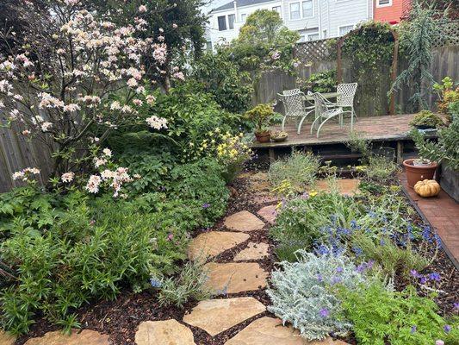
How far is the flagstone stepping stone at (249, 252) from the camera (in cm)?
265.2
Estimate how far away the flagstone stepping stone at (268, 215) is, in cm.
335.5
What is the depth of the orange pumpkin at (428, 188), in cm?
338.3
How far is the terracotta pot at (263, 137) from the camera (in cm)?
521.1
